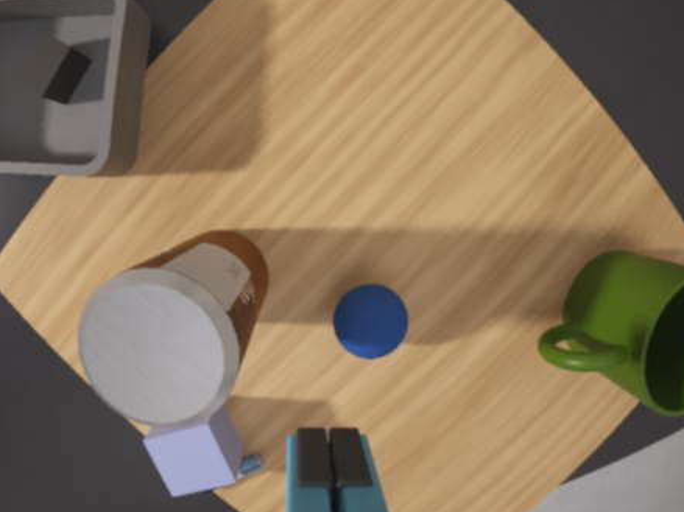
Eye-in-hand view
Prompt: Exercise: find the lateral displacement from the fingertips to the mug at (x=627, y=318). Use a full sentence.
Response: To be in line with the mug at (x=627, y=318), the fingertips should slide 15.8 cm to the right.

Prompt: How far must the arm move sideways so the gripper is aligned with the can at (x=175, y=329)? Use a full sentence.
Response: The lateral move that lines the hand up with the can at (x=175, y=329) is 4.3 cm to the left.

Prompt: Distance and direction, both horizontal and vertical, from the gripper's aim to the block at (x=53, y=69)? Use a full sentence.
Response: For a straight-on approach to the block at (x=53, y=69), shift the end effector 13.5 cm to the left and 13.5 cm up.

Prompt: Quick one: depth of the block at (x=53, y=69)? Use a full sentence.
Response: From where the picture was taken, the block at (x=53, y=69) is about 23.5 cm away.

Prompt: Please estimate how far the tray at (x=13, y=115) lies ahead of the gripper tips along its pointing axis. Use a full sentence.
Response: Along where the gripper points, the separation between its tips and the tray at (x=13, y=115) is 15.6 cm.

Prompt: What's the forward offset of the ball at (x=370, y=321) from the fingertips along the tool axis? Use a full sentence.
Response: Ignoring sideways offset, the ball at (x=370, y=321) is ahead of the fingertips along the gripper's pointing direction by 11.6 cm.

